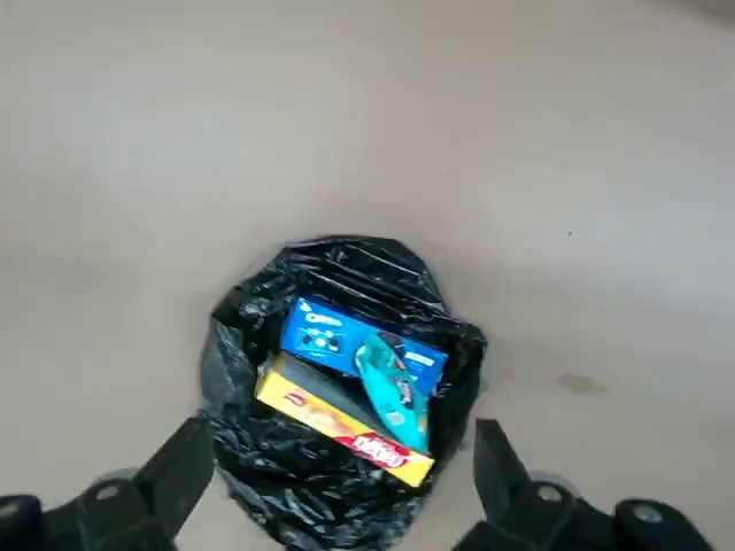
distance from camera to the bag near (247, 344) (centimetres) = 49.3
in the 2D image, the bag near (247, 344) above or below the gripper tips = above
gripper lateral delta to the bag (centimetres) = 13.2 left
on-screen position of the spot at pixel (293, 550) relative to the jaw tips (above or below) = below
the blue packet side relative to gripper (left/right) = left
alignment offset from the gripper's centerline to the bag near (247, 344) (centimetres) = 13.2 left / 6.2 down
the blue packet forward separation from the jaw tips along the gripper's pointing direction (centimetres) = 32.9
